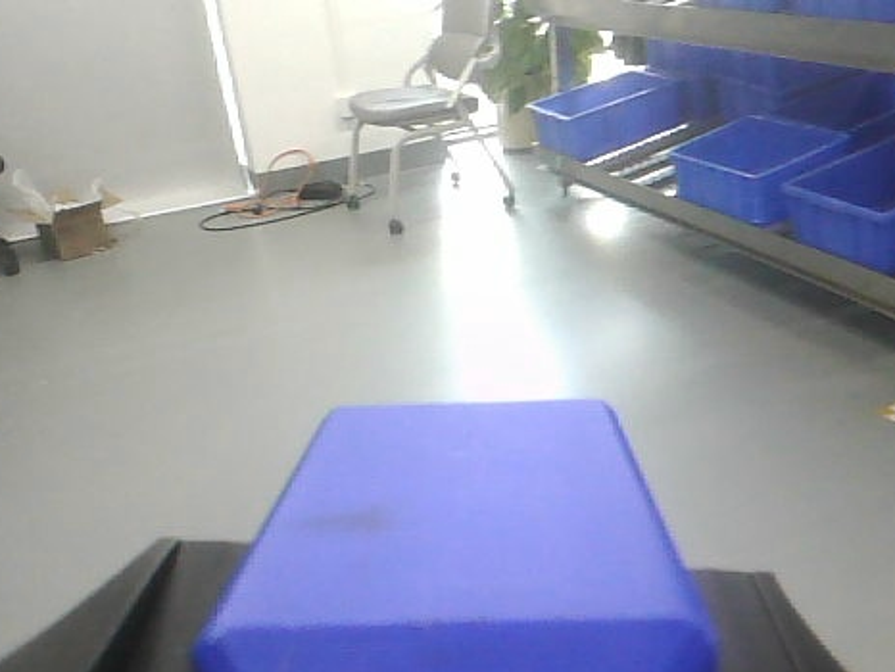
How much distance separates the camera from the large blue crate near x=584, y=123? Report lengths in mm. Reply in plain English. The camera is separated from the large blue crate near x=584, y=123 by 3240 millimeters.
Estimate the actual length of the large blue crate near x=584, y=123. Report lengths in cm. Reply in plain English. The real-world length of the large blue crate near x=584, y=123 comes to approximately 52.1 centimeters.
